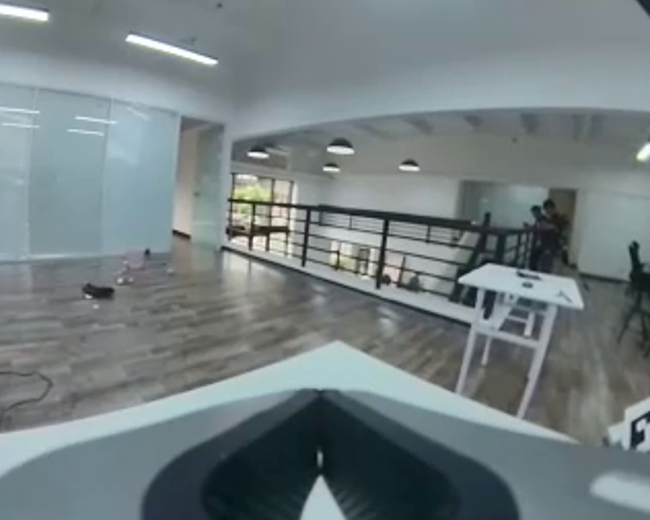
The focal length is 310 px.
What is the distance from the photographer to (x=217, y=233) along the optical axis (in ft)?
16.503

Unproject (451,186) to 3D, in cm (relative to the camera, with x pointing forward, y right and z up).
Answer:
(440.6, 189.3, 109.3)

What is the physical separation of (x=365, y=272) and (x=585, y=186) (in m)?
3.714

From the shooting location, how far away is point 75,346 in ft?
5.326

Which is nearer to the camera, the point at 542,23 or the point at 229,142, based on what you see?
the point at 542,23

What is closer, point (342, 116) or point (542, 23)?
point (542, 23)

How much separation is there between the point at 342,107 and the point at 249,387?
143.78 inches

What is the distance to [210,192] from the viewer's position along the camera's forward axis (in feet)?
16.465

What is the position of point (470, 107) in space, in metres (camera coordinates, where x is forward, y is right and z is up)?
(2.571, 1.358, 1.400)

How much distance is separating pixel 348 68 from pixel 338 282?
2622 millimetres

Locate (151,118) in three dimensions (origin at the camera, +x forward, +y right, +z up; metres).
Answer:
(3.836, -2.485, 2.025)

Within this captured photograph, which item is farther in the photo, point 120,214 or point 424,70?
point 120,214

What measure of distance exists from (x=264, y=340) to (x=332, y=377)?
5.802 ft

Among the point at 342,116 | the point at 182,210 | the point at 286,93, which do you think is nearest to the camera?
the point at 342,116

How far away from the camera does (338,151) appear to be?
15.880 feet

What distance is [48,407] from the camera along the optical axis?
1.085m

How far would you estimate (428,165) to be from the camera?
14.911 feet

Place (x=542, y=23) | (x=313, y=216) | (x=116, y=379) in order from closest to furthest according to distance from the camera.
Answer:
(x=116, y=379) → (x=542, y=23) → (x=313, y=216)

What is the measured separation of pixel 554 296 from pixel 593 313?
3.211 meters

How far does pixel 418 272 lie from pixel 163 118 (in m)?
4.142

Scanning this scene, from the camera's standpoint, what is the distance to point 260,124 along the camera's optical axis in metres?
4.441

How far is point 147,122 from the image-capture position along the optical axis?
12.510 ft

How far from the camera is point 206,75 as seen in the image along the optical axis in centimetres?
427.2
